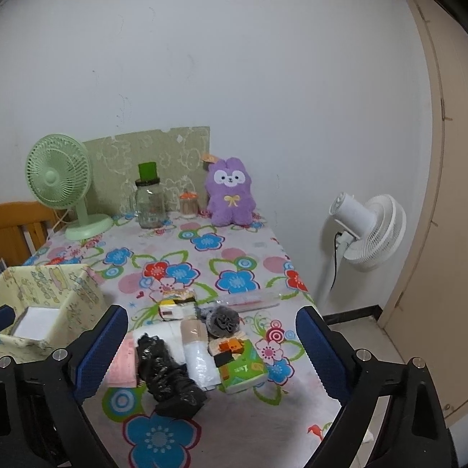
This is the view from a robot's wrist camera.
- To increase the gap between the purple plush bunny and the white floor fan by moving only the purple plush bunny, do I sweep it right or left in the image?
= left
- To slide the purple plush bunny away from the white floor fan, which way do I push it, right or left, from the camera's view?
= left
